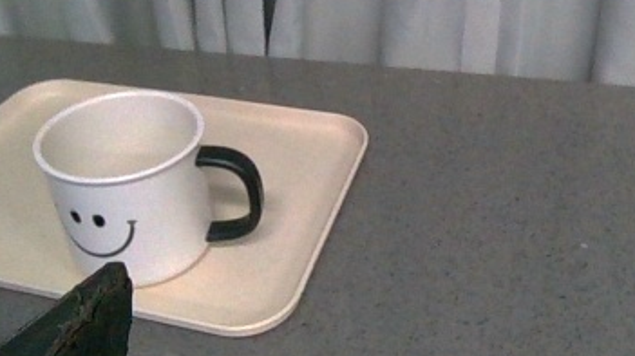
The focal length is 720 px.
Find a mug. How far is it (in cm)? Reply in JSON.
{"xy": [123, 158], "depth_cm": 47.2}
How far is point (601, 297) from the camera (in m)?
0.426
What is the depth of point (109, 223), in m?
0.396
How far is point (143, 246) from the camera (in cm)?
41.1
